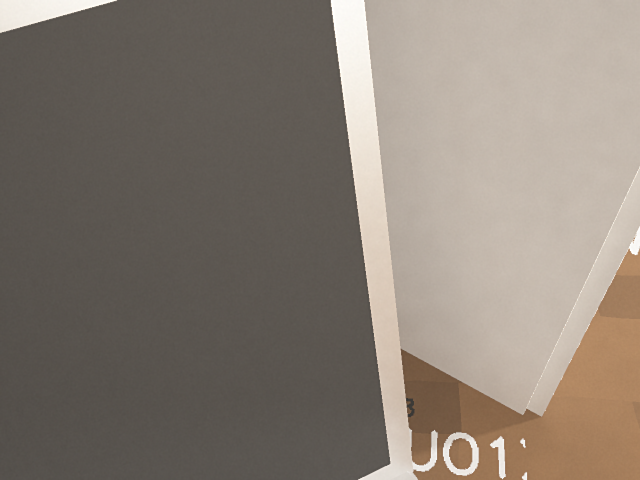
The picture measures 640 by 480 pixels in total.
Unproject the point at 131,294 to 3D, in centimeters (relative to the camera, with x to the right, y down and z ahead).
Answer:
(-4.9, 1.4, 21.3)

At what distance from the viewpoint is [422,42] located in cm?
22.6

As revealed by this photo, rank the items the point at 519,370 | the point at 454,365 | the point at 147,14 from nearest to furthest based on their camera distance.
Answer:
1. the point at 147,14
2. the point at 519,370
3. the point at 454,365

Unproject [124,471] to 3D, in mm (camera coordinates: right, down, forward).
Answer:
(-58, 68, 242)

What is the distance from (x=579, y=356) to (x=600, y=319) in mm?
22

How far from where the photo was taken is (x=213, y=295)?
0.224m

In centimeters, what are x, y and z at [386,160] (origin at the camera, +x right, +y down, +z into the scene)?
(2.2, -2.6, 26.9)

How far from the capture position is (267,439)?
262mm

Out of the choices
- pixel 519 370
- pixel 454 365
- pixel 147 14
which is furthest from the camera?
pixel 454 365

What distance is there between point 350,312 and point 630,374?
156 mm

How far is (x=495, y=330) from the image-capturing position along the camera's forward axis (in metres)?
0.301

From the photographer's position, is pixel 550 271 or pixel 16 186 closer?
pixel 16 186

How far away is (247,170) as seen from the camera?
20.9cm

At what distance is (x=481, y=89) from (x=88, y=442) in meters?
0.147

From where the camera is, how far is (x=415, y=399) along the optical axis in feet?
1.098

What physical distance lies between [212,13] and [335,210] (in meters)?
0.067

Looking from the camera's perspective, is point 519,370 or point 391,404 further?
point 519,370

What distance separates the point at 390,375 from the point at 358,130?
93mm

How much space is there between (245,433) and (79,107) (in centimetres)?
12.0

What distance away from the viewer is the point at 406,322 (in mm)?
332

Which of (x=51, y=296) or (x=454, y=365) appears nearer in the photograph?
(x=51, y=296)

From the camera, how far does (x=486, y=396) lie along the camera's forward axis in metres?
0.336

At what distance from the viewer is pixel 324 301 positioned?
9.58 inches
